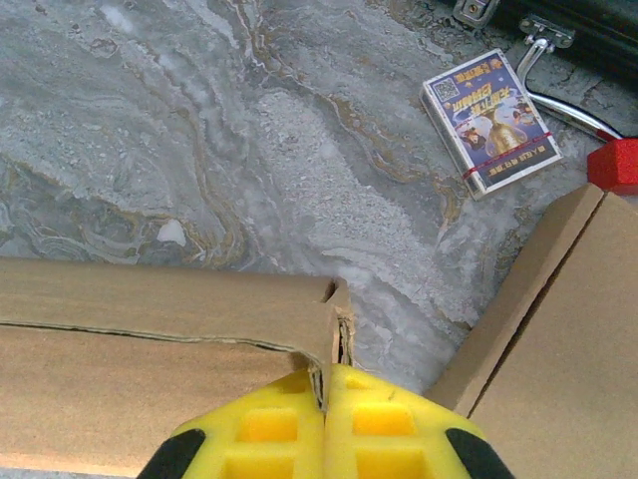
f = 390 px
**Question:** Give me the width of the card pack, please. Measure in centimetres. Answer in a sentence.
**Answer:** The real-world width of the card pack is close to 6.2cm.

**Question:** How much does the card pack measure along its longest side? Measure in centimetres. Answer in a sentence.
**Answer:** Judging from the image, the card pack is about 8.8cm long.

